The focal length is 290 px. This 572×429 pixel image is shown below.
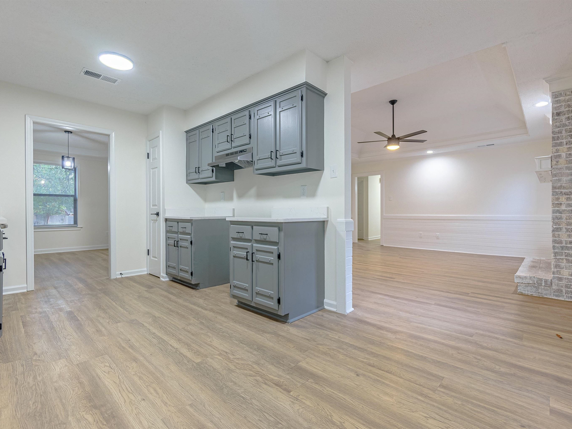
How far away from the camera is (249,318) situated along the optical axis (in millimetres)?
2583

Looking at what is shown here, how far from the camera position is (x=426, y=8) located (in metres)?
2.13

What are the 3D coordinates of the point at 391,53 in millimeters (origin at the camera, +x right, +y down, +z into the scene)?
(1020, -1544, 2736)

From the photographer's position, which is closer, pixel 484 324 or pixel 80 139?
pixel 484 324

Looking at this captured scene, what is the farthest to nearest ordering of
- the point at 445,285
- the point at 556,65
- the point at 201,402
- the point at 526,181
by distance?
the point at 526,181 > the point at 445,285 > the point at 556,65 > the point at 201,402

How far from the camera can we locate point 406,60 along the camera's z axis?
2.84 m

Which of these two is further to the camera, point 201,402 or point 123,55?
point 123,55

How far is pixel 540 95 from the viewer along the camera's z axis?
3.45 m

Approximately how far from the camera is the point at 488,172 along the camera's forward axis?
6.12 meters

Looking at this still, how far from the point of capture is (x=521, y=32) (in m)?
2.35

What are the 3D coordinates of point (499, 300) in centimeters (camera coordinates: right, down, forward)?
(224, 90, 296)

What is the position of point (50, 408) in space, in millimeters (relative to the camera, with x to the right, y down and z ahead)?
(-1138, 941, 1419)

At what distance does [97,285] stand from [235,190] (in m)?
2.17

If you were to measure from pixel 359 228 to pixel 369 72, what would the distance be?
7072 mm

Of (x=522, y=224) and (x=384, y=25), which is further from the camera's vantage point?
(x=522, y=224)

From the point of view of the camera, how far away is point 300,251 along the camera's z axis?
2.61 meters

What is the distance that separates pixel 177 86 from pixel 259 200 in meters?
1.73

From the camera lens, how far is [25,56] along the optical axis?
2.91m

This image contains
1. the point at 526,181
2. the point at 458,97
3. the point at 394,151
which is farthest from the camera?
the point at 394,151

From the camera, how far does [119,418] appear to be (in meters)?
1.34

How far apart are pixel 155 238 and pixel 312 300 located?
279 centimetres

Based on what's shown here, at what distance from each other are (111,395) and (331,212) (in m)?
2.09

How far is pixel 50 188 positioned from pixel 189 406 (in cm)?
782
